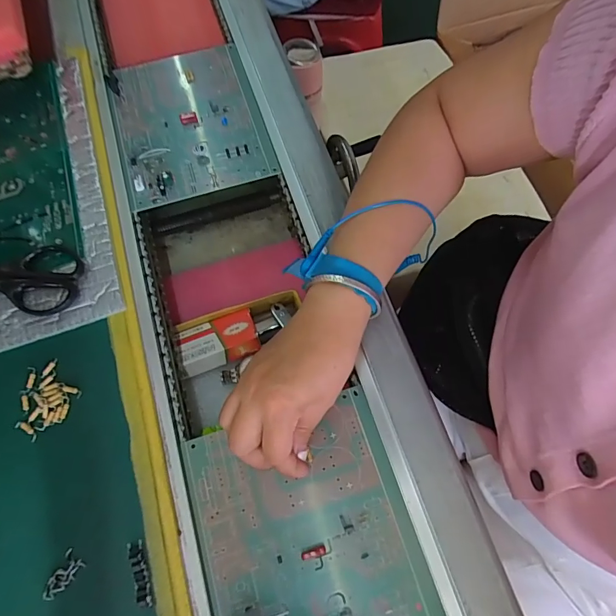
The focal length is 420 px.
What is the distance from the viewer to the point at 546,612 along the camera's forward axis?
397 millimetres

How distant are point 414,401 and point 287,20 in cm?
93.1

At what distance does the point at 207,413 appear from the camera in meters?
0.397

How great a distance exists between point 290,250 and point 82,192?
21.3 centimetres

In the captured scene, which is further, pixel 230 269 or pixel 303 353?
pixel 230 269

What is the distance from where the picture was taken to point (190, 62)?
1.478 feet

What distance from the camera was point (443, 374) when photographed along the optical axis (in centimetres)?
42.7

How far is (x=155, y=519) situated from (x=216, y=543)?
45 mm

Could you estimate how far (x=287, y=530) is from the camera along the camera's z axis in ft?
0.973

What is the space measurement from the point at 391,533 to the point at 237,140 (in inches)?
14.66

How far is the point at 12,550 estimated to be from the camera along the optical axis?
0.929 feet

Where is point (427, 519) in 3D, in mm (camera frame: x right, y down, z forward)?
(82, 146, 288)

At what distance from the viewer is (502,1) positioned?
0.998m

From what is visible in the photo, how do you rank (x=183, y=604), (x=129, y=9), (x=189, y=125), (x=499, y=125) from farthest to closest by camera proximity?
(x=129, y=9), (x=189, y=125), (x=499, y=125), (x=183, y=604)

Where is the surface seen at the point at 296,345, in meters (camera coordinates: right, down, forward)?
(-0.008, 0.025, 0.282)

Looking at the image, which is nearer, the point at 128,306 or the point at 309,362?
the point at 309,362

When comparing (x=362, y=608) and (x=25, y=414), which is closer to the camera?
(x=362, y=608)

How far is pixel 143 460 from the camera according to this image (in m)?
0.302

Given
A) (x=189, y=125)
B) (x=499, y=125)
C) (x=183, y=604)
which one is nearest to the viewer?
(x=183, y=604)

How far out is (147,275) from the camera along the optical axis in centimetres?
37.3

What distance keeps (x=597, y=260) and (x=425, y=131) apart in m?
0.161

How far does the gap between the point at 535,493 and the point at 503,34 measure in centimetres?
119.7

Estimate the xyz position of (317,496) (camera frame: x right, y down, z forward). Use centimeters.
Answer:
(0.7, 13.7, 30.4)
